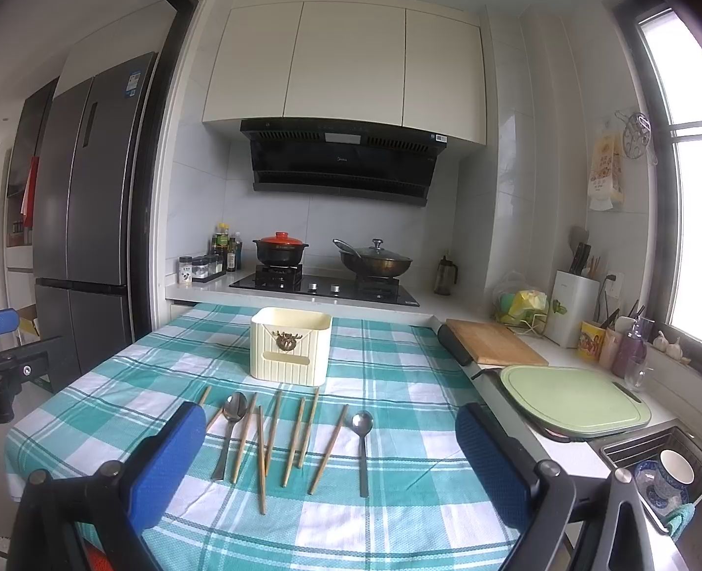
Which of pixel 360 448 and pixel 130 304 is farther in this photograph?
pixel 130 304

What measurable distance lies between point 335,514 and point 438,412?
319mm

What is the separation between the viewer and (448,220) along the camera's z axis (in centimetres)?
157.4

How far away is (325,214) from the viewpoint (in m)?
1.57

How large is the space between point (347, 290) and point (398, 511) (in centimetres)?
101.7

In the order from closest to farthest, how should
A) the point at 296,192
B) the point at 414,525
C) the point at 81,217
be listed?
the point at 414,525, the point at 81,217, the point at 296,192

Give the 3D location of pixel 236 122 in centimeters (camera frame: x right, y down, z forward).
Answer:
(-49.6, -74.7, 115.3)

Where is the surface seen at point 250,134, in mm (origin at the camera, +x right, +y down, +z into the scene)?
(-438, -690, 1193)

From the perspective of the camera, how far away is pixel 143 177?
889 millimetres

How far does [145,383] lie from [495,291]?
46.16 inches

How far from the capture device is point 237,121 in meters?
1.14

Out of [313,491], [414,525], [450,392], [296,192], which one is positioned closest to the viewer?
[414,525]

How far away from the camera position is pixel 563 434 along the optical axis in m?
0.36

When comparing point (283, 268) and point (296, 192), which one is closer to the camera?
point (283, 268)

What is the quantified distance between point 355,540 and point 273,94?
1.44 m

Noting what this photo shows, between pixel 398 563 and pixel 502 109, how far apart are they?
56.34 inches

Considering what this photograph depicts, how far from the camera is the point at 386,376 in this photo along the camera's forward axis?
0.68m

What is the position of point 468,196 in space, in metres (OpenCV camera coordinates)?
(0.581, -0.442, 1.373)

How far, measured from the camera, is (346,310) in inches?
41.54

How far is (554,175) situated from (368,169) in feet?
2.77

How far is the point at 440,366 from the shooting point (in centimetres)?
75.6

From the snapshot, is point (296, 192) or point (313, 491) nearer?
point (313, 491)

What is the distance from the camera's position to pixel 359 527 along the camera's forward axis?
0.27 m
